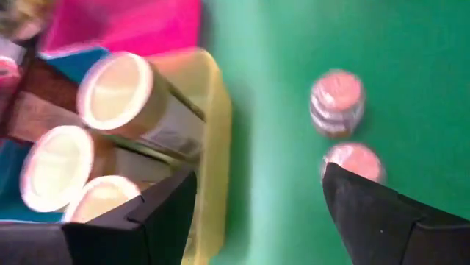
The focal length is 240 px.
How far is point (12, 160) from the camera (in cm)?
28.2
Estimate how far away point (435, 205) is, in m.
0.20
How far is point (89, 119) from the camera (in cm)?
18.5
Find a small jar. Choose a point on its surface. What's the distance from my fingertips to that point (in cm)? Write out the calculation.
Where the fingertips would meet: at (259, 176), depth ≈ 11.0 cm
Small jar: at (336, 96), depth ≈ 20.4 cm
Ahead = object depth − fingertip depth = 20.4 − 11.0 = 9.4 cm
Right of the fingertips ≈ 7.5 cm
Down from the fingertips ≈ -5.2 cm
Distance = √(ahead² + right² + down²) = √(9.4² + 7.5² + (-5.2)²) = 13.1 cm
